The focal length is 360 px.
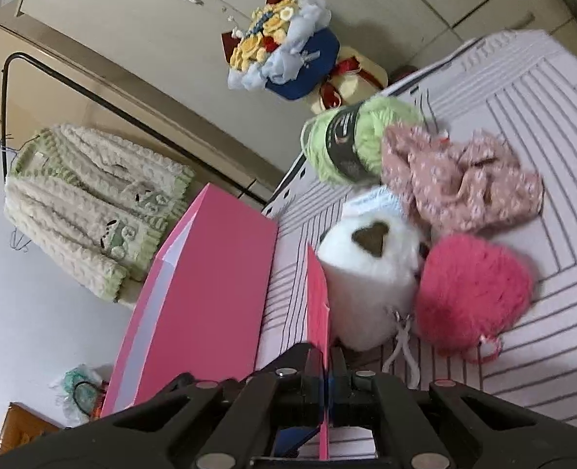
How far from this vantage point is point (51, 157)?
1082 mm

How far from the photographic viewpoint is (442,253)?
0.557 ft

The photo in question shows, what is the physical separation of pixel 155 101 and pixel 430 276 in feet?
4.344

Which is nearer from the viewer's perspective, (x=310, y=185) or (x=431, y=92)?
(x=431, y=92)

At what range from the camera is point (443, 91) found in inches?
13.34

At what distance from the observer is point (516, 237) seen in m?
0.178

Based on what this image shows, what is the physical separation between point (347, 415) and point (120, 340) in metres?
1.744

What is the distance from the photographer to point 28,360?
1.246 metres

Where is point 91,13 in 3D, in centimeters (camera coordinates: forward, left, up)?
(85.9, 63.1, 71.0)

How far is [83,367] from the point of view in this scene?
1328mm

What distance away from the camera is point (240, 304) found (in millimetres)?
381

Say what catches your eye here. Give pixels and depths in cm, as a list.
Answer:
- knitted cardigan [93,207]: 109.6 cm
- fluffy pink heart pouch [473,293]: 14.9 cm
- pink floral cloth [458,181]: 19.1 cm
- crochet flower bouquet [288,51]: 67.2 cm
- large pink box [200,299]: 35.4 cm
- green yarn skein [361,138]: 27.0 cm

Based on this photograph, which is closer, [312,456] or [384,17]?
[312,456]

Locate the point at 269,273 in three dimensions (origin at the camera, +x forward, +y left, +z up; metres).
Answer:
(0.435, 0.022, -0.047)

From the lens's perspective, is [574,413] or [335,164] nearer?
[574,413]

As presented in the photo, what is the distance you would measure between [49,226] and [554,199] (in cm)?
125.3

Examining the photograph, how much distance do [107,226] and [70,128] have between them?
43.6 cm

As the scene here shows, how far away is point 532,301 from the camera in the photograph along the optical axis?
5.85 inches
